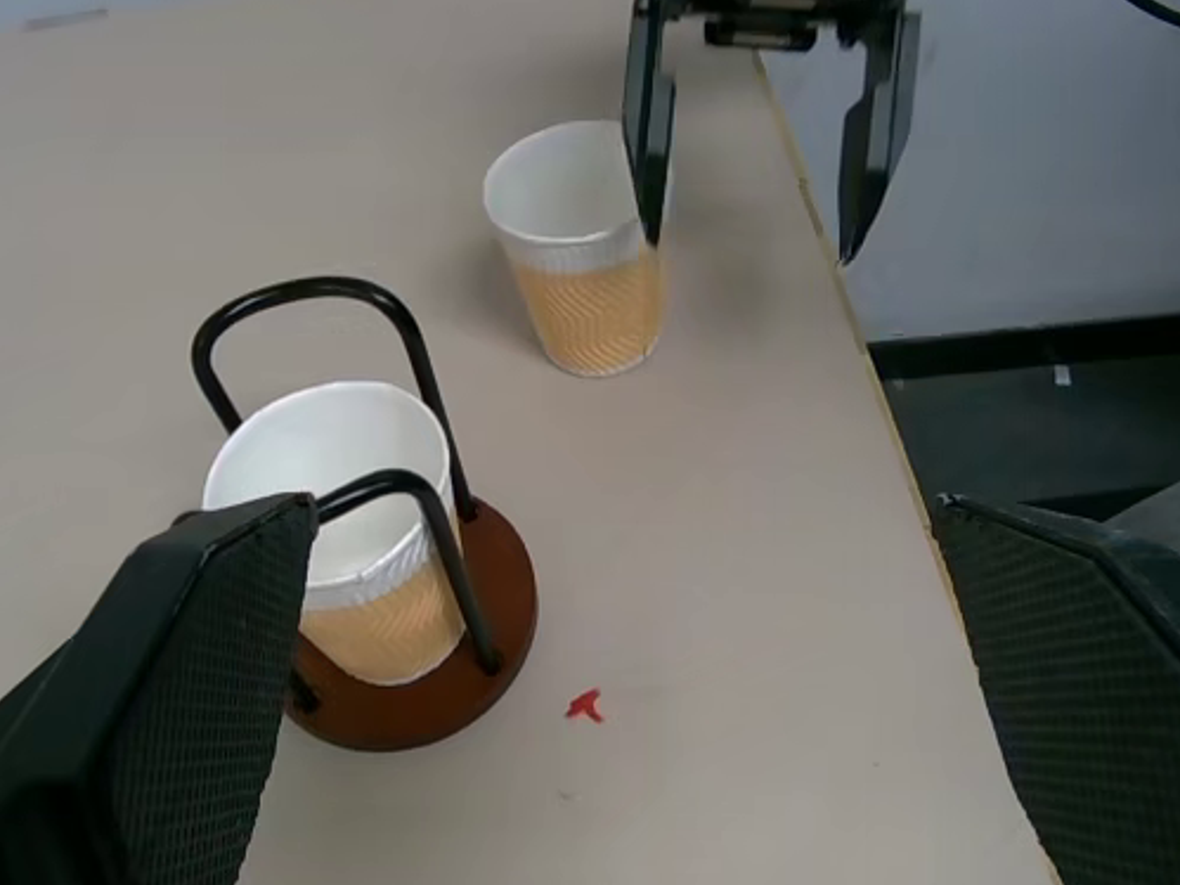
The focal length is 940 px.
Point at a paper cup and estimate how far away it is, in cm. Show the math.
Pixel: (559, 195)
Edge pixels: (542, 132), (614, 372)
Size in the image = √((614 - 542)² + (372 - 132)²) = 251 px
Physical size ≈ 10.0 cm
Distance = focal length × physical size / size in the image = 940 × 10.0 / 251 = 37.5 cm
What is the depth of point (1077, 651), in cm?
7.8
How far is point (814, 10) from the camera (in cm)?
29.0
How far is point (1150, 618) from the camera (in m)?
0.070
